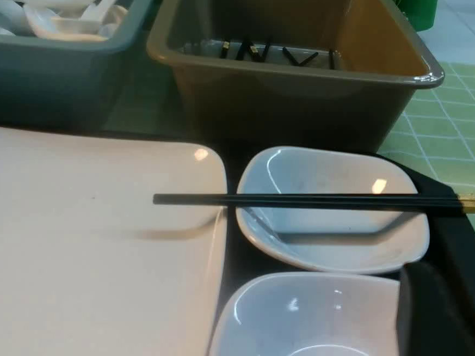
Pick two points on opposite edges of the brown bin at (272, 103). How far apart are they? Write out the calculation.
Real span ≈ 22.5 cm
Opposite edges: (147, 44), (442, 71)
Span in pixels = √((442 - 147)² + (71 - 44)²) = 296 px
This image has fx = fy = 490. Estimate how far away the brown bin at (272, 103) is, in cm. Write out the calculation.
Distance = focal length × real span / span in pixels = 490 × 22.5 / 296 = 37.2 cm
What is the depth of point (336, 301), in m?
0.264
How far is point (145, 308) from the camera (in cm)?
27.4
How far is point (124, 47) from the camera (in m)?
0.385
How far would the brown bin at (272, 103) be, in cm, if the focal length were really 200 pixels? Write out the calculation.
Distance = focal length × real span / span in pixels = 200 × 22.5 / 296 = 15.2 cm
